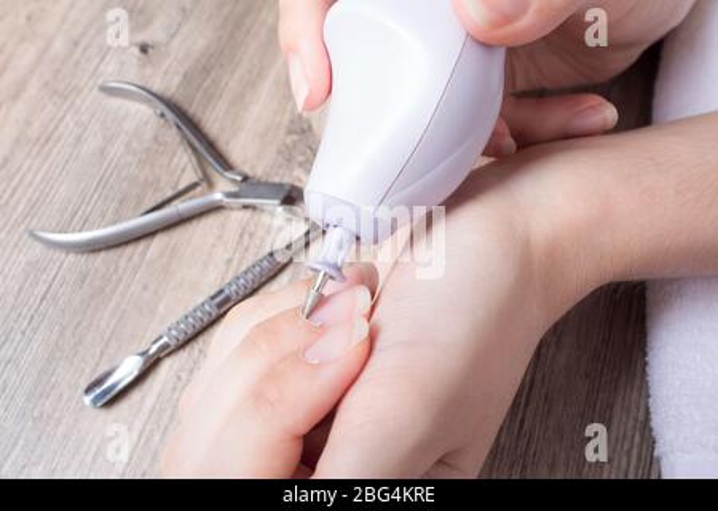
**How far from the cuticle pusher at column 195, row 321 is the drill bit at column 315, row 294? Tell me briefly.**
Looks like 0.058m.

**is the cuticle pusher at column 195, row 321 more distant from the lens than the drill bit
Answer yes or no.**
yes

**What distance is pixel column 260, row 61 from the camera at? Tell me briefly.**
About 0.346m from the camera.

